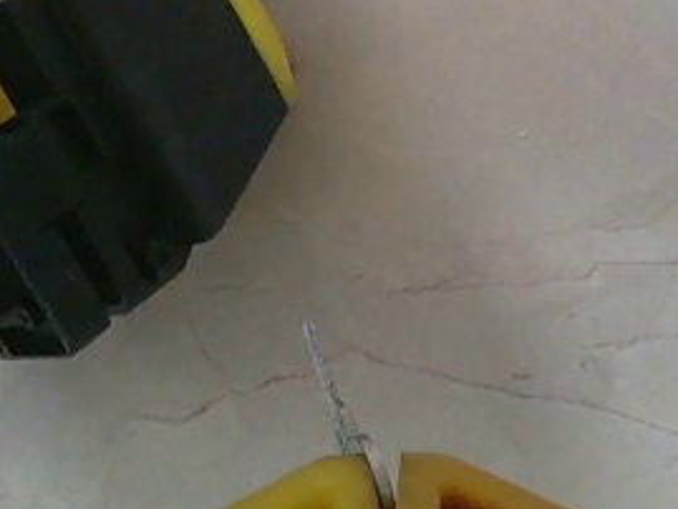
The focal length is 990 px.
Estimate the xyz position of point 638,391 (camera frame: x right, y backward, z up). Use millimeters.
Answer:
(62, -207, -28)

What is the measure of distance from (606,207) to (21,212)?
0.400 ft

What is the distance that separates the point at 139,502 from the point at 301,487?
190 millimetres

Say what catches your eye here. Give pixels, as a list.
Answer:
- key (344, 422)

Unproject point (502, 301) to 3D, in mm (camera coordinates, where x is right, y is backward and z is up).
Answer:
(37, -225, -10)

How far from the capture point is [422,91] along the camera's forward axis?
0.245m

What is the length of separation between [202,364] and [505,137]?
9.8cm

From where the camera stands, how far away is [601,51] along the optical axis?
0.223m

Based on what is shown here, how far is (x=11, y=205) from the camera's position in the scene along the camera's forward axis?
170mm

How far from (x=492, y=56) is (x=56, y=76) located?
107 mm

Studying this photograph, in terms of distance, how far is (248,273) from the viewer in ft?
0.856

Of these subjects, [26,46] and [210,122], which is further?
[210,122]

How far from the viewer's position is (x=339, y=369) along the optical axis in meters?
0.242

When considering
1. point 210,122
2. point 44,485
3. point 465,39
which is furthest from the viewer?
point 44,485

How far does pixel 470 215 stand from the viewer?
0.233m

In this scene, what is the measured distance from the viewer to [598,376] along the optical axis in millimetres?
211

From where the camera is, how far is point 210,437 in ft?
0.843

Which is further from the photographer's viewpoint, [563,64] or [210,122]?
[563,64]
